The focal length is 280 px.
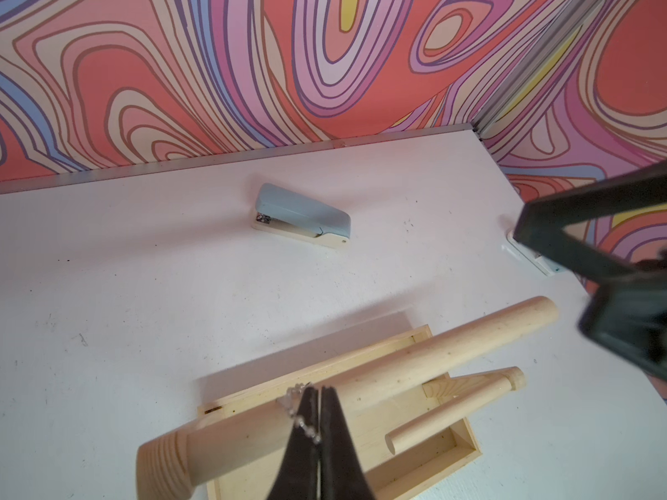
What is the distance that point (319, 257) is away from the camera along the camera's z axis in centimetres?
43.7

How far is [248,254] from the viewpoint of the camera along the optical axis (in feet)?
1.324

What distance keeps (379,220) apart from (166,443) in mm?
441

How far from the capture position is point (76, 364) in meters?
0.293

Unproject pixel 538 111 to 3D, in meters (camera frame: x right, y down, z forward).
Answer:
(0.449, -0.287, 0.639)

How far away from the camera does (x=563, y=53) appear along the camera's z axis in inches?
22.81

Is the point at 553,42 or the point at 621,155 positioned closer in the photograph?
the point at 621,155

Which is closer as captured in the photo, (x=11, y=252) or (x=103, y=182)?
(x=11, y=252)

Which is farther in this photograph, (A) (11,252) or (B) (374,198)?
(B) (374,198)

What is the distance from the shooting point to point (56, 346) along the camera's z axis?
29.3cm

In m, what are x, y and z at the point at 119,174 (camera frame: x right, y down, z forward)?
(-0.330, -0.109, 0.408)

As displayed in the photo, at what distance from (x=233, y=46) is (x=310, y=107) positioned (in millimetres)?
164

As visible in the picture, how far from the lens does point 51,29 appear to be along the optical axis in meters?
0.263

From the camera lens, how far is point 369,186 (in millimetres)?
530

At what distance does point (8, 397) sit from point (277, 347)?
27.6 centimetres

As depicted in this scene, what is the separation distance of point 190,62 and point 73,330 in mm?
336

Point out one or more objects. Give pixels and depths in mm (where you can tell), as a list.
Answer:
- blue stapler (300,214): 391 mm
- necklace (291,400)

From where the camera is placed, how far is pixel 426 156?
2.013 feet
